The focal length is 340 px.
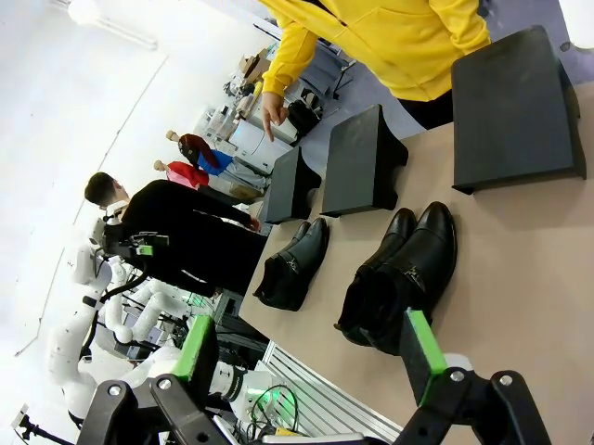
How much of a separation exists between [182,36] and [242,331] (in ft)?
16.52

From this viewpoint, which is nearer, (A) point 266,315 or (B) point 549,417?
(B) point 549,417

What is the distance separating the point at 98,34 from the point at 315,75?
12.736 feet

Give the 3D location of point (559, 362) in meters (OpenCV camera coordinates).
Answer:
(0.307, 0.157, 0.286)

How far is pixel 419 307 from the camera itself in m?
0.48

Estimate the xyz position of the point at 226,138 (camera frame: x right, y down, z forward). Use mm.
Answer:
(-1132, -1446, 5164)

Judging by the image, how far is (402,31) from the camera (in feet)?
2.25

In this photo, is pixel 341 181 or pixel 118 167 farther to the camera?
pixel 118 167

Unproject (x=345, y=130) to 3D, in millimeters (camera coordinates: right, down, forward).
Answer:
(122, -252, 828)

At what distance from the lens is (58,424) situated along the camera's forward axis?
3096 millimetres

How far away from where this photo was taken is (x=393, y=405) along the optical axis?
476mm

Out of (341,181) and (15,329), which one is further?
(15,329)

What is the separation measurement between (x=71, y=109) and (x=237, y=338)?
4.60 meters

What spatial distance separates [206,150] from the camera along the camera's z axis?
5.18m

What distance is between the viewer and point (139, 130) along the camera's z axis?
5016mm

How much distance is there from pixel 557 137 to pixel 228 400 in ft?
3.66

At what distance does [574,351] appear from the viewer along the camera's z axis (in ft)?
0.90

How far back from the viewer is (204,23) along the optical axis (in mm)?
4604

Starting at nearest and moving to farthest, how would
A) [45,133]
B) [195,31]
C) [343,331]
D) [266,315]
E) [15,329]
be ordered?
[343,331] → [266,315] → [15,329] → [45,133] → [195,31]

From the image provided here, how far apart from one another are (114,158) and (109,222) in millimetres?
4781

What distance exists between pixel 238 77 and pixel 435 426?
20.341 ft

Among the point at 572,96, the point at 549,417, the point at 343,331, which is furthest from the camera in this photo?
the point at 343,331

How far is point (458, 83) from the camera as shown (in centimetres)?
50.5
